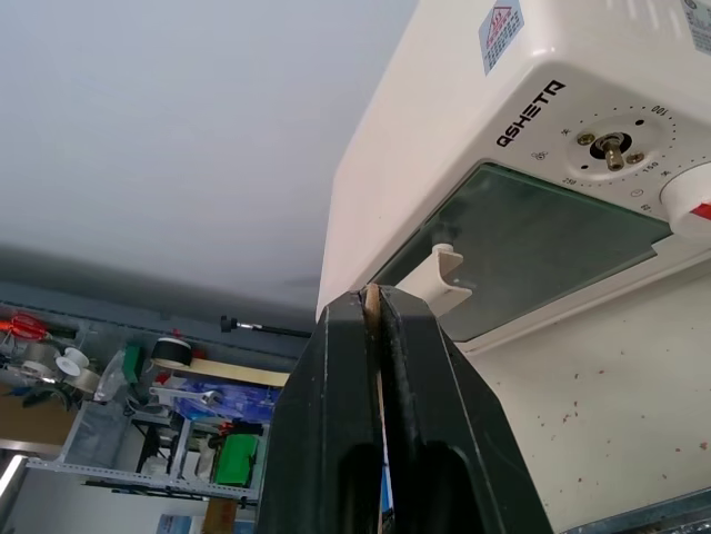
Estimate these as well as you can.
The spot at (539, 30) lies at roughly 14.4 cm from the camera.
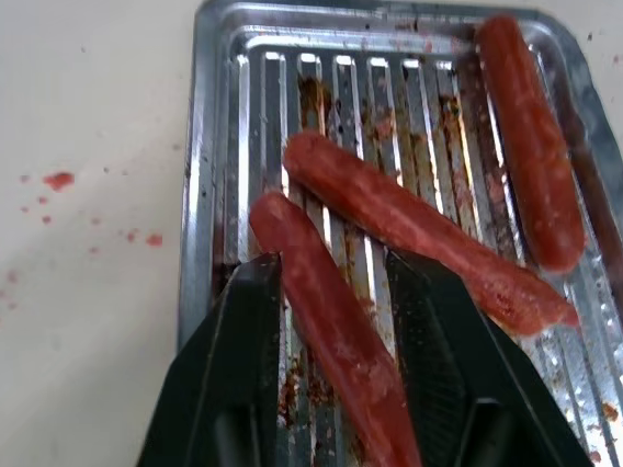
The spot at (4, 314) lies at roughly 12.0 cm from the camera.
